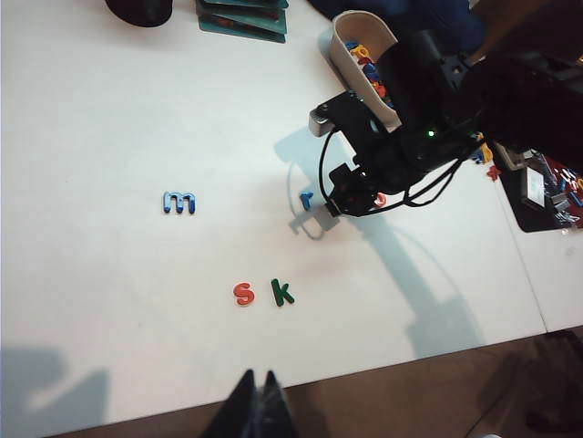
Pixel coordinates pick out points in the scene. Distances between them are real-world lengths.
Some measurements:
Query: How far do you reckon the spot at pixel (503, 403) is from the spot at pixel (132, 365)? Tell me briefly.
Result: I'd say 1.452 m.
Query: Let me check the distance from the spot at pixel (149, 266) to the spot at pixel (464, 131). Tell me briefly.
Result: Around 0.330 m.
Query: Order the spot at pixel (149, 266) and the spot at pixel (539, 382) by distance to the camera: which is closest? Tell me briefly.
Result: The spot at pixel (149, 266) is closest.
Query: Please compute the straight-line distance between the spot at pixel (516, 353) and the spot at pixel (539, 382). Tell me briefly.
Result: approx 0.136 m
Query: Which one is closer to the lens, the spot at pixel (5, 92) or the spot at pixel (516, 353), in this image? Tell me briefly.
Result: Pretty sure it's the spot at pixel (5, 92).
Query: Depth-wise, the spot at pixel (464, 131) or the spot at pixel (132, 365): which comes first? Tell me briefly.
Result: The spot at pixel (464, 131) is closer.
